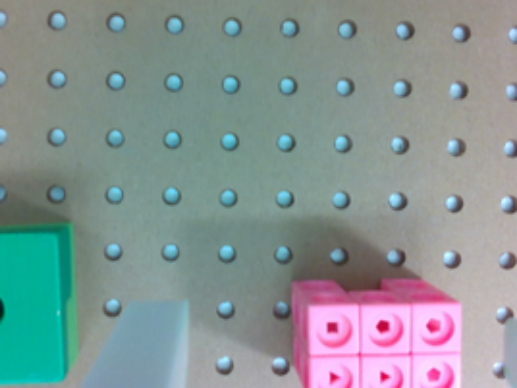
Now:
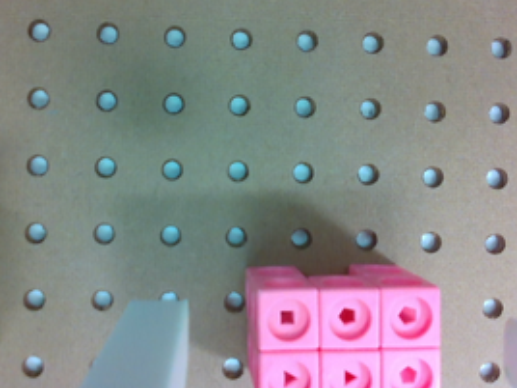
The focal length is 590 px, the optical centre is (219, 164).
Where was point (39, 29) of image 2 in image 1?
[115, 79]
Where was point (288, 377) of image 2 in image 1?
[333, 376]
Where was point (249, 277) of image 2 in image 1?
[296, 290]
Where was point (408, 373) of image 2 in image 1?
[433, 373]
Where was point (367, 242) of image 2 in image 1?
[396, 258]
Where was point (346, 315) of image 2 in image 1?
[382, 326]
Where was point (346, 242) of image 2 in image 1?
[378, 259]
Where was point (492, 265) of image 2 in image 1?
[505, 279]
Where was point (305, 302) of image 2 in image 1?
[348, 315]
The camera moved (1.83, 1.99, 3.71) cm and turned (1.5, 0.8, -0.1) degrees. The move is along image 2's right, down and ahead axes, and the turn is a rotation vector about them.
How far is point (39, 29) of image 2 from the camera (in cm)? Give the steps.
Same point in image 1: (115, 79)
Lens distortion: small
Corrected for the turn = (115, 79) rotated by (-1.5, -0.8, 0.1) degrees = (107, 94)
Shift in x = 107 - 39 = 68 px
Pixels from centre = 107 - 219 = -112 px
Depth = (focal length * move right - pixels from centre * move ahead) / shift = (590 * 1.83 - (-112) * 3.71) / 68 = (1079.7 - (-415.52)) / 68 = 1495.22 / 68 = 22.0 cm
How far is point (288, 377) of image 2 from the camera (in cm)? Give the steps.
Same point in image 1: (333, 376)
Lens distortion: small
Corrected for the turn = (333, 376) rotated by (-1.5, -0.8, 0.1) degrees = (325, 393)
Shift in x = 325 - 288 = 37 px
Pixels from centre = 325 - 219 = 106 px
Depth = (focal length * move right - pixels from centre * move ahead) / shift = (590 * 1.83 - 106 * 3.71) / 37 = (1079.7 - 393.26) / 37 = 686.44 / 37 = 18.6 cm
